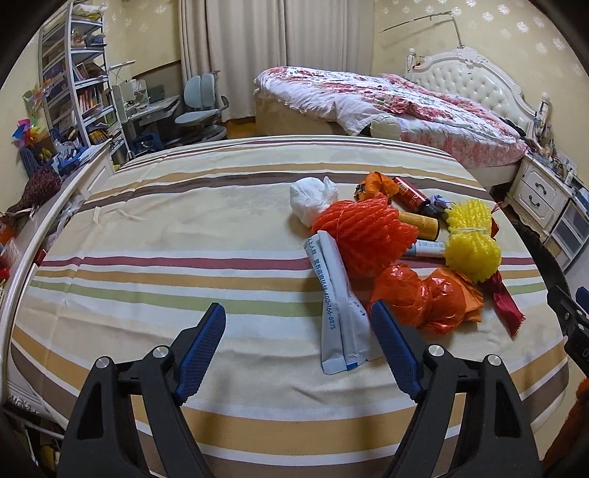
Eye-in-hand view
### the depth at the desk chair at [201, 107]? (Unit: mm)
1915 millimetres.

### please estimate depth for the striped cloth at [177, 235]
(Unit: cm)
The depth is 21.7 centimetres.

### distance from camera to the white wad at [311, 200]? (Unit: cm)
Approximately 19.9 centimetres.

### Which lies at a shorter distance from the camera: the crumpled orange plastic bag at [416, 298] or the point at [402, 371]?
The point at [402, 371] is closest.

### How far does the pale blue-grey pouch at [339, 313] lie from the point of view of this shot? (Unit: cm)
About 13.2 centimetres.

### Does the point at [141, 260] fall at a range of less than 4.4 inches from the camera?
nope

